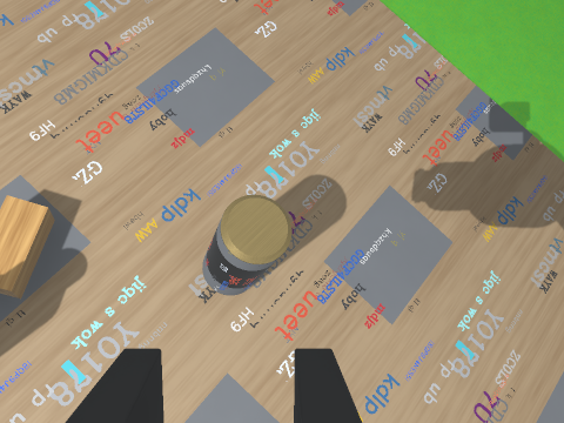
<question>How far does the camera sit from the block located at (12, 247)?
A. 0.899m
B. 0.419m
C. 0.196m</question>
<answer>B.</answer>
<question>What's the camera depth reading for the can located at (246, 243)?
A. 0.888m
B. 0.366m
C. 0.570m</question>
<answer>B.</answer>
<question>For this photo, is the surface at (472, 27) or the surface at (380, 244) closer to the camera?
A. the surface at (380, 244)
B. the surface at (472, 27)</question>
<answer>A.</answer>
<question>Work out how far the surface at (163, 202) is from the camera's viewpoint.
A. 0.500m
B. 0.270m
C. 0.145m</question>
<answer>A.</answer>
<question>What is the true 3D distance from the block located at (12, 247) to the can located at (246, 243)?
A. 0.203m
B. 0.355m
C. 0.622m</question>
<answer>A.</answer>
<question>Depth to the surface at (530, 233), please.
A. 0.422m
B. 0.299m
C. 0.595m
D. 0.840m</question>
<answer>C.</answer>
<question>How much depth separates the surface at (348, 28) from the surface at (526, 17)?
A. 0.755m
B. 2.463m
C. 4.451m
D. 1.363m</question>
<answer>D.</answer>
